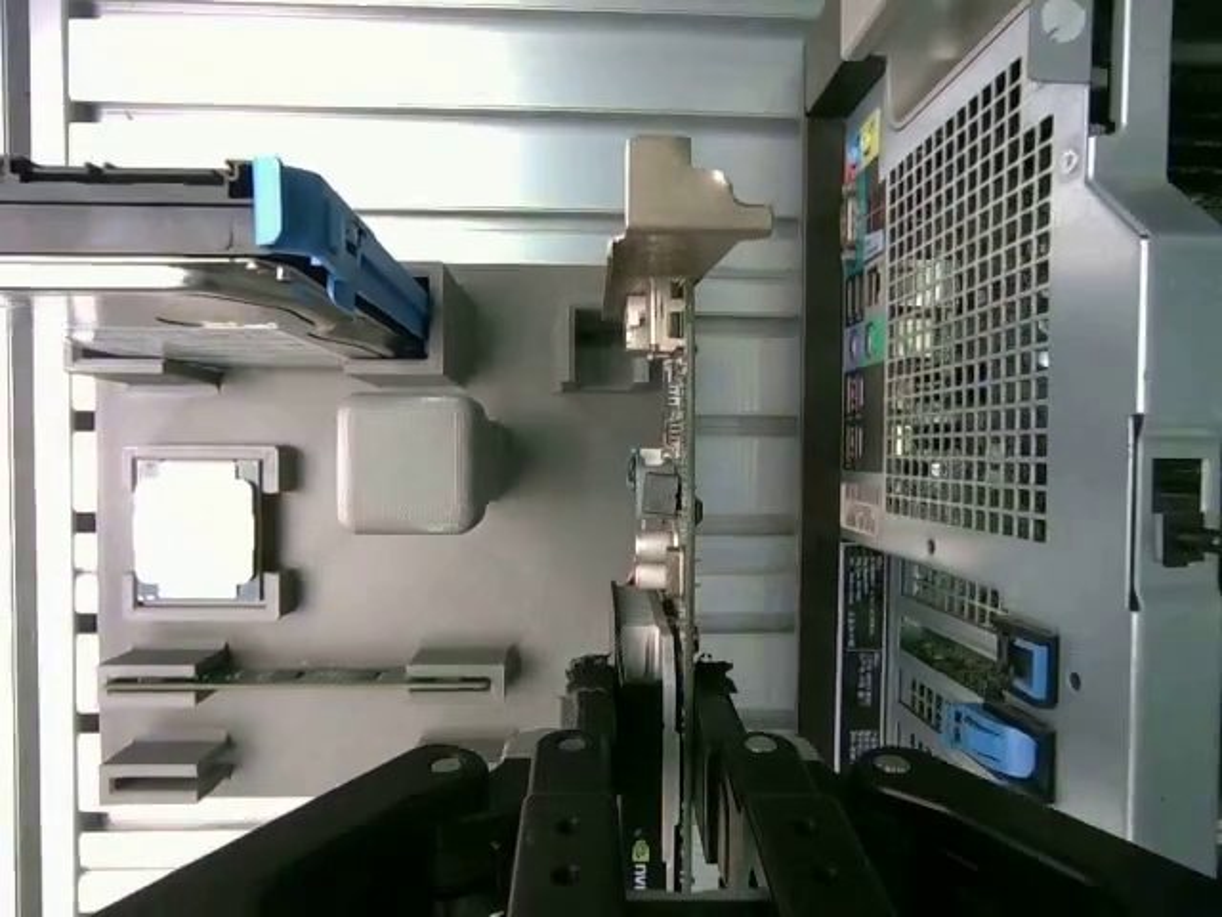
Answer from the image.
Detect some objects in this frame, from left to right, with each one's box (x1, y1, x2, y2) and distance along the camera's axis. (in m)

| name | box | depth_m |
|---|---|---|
| gray component tray | [65, 342, 223, 392] | 0.252 |
| gray component tray | [97, 269, 661, 797] | 0.294 |
| gray component tray | [99, 736, 231, 804] | 0.269 |
| gray component tray | [99, 646, 229, 711] | 0.272 |
| gray component tray | [122, 445, 292, 623] | 0.280 |
| gray component tray | [344, 264, 477, 388] | 0.263 |
| gray component tray | [407, 646, 519, 701] | 0.271 |
| gray component tray | [554, 304, 657, 394] | 0.271 |

